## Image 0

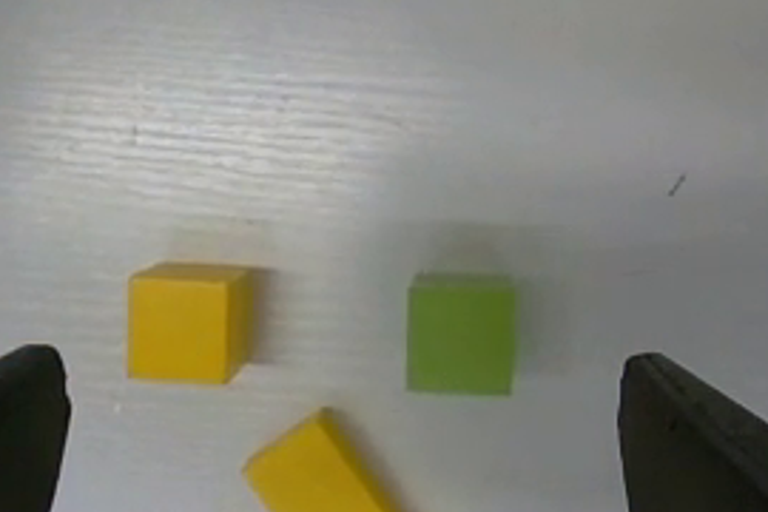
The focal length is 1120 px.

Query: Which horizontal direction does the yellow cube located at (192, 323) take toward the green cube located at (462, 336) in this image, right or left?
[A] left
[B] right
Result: B
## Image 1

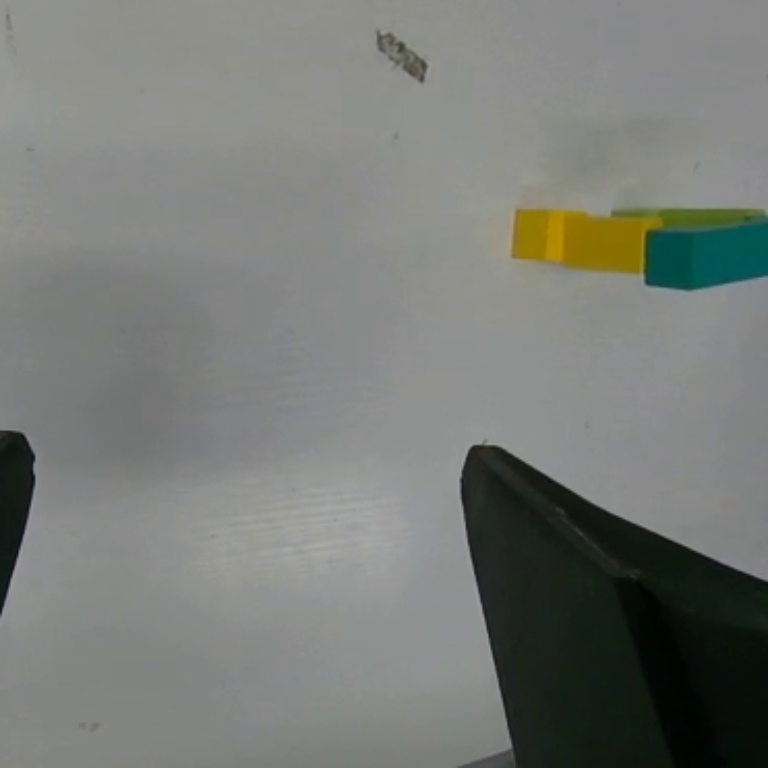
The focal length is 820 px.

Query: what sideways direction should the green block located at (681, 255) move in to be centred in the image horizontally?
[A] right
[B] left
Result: B
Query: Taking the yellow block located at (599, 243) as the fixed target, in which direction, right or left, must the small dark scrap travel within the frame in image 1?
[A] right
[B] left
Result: A
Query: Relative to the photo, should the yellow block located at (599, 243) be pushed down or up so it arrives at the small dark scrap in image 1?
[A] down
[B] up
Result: B
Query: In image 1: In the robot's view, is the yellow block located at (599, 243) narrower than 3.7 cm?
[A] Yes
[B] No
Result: A
